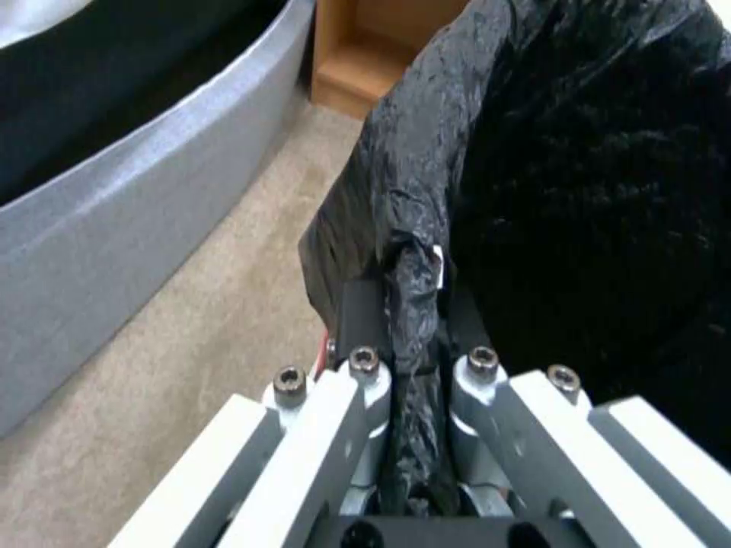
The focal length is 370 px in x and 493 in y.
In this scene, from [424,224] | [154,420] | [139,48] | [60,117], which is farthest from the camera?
[154,420]

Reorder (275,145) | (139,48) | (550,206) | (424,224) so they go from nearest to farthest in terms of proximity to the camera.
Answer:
(424,224) < (550,206) < (139,48) < (275,145)

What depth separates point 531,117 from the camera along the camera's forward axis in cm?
17.1

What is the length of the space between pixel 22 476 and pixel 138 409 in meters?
0.119

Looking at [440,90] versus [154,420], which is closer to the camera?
[440,90]

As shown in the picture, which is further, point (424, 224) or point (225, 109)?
point (225, 109)

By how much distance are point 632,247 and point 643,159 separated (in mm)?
34

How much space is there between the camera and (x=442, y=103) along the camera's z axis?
0.123 metres

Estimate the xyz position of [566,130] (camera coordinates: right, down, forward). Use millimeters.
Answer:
(94, -51, 175)

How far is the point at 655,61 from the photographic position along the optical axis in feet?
0.502

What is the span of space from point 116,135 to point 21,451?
0.296m

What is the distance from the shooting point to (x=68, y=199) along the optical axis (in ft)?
1.263

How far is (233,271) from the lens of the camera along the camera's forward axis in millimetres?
624

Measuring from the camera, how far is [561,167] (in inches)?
7.24

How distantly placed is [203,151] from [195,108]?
0.161ft

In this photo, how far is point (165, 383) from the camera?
1.664ft

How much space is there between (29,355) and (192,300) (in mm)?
203

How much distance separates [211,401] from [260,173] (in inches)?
14.78

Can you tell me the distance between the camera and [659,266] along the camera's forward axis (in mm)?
187

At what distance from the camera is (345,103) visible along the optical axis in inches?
36.39

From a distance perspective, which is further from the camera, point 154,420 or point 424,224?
point 154,420

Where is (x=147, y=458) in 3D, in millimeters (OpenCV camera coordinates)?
(-269, 170, 457)

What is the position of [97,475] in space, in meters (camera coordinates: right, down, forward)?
(-0.317, 0.177, 0.437)
